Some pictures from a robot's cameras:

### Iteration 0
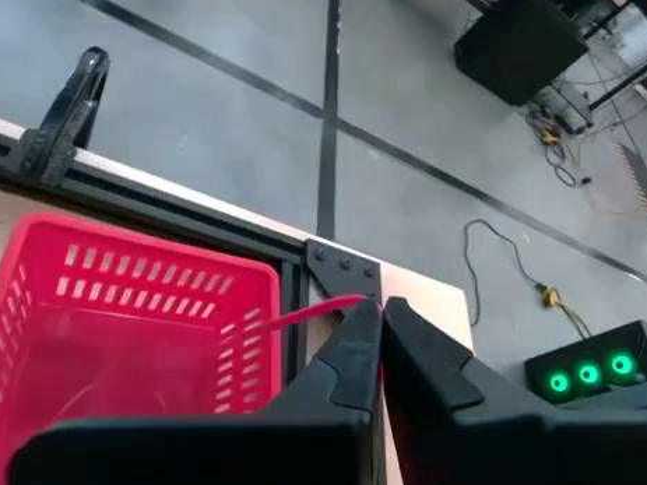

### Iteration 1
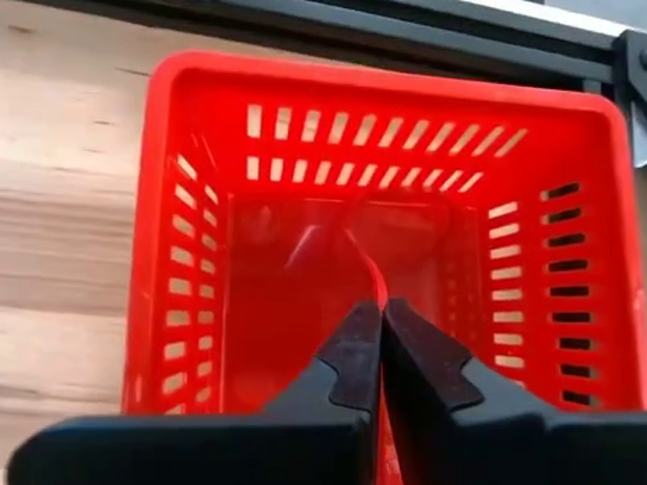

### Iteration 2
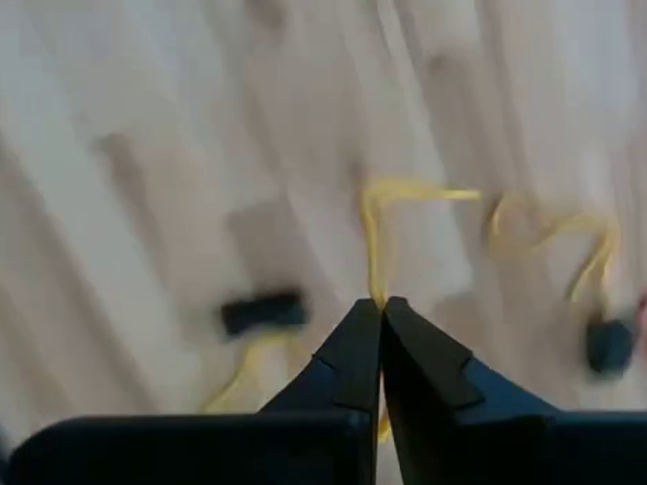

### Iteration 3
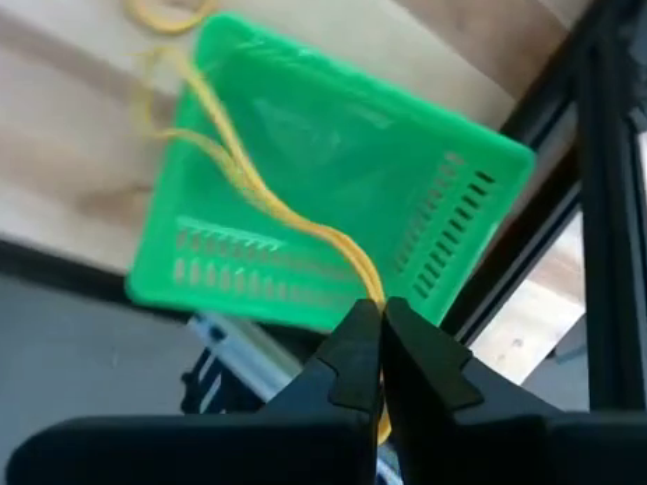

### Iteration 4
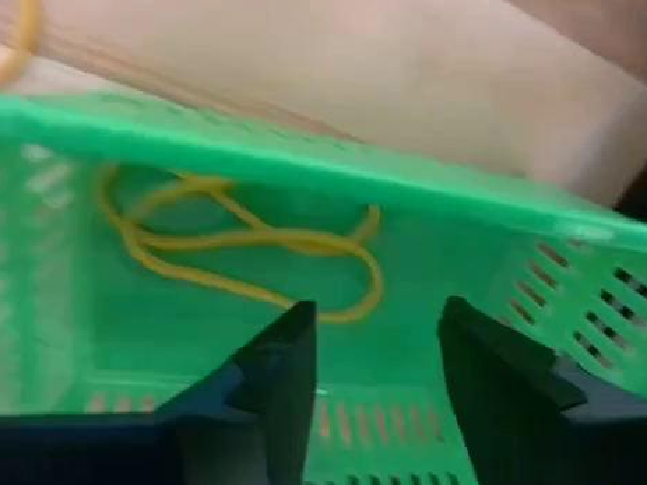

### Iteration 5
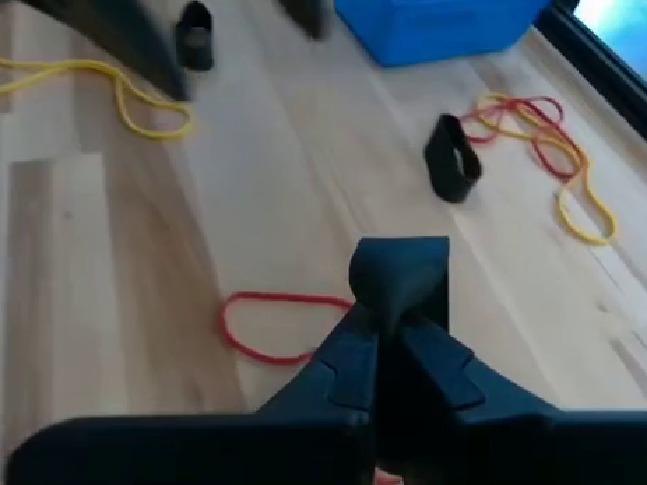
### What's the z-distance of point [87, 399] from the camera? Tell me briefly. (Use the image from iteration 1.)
Approximately 5.3 inches.

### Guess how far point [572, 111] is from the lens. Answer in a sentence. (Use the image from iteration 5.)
Its depth is about 13.0 inches.

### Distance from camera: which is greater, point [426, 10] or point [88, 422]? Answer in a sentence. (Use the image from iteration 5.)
Point [426, 10] is deeper.

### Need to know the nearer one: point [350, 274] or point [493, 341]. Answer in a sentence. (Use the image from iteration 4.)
Point [493, 341] sits closer.

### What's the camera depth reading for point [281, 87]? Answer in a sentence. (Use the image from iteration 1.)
The camera is 4.0 inches from point [281, 87].

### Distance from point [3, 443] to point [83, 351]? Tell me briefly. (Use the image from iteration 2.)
About 3.3 inches apart.

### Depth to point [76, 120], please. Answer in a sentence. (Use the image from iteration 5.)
The depth is 10.4 inches.

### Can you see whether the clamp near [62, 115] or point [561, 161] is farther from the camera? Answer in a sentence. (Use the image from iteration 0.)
Point [561, 161] is deeper.

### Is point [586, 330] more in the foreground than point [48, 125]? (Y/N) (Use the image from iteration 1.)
Y.

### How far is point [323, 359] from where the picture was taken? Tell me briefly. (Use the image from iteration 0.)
2.8 inches from the camera.

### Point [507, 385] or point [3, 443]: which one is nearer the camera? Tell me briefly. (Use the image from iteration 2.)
Point [507, 385].

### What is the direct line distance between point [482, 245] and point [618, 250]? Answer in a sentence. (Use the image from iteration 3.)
My estimate is 2.3 inches.

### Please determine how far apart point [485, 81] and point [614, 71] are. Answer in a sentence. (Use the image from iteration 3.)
The distance is about 2.4 inches.

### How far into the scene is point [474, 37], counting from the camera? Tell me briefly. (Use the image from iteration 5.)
About 13.1 inches from the camera.

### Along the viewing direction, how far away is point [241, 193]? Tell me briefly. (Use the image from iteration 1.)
5.7 inches, roughly.

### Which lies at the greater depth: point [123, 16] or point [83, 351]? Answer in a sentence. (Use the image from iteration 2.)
Point [83, 351] is more distant.

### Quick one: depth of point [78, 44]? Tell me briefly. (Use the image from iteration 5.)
Looks like 11.9 inches.

